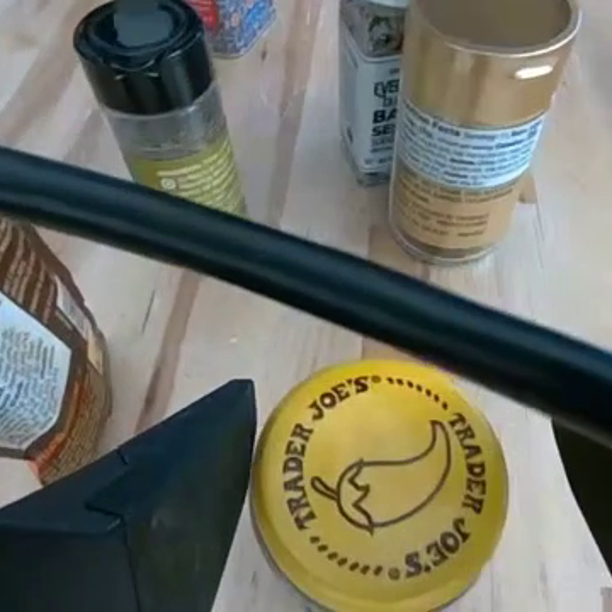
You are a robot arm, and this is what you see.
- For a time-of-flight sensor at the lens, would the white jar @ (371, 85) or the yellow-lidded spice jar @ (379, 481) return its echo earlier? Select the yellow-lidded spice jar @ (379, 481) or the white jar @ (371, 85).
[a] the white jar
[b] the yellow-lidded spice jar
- b
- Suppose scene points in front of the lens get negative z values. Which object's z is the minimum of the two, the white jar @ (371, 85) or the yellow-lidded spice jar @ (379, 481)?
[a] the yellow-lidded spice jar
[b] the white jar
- b
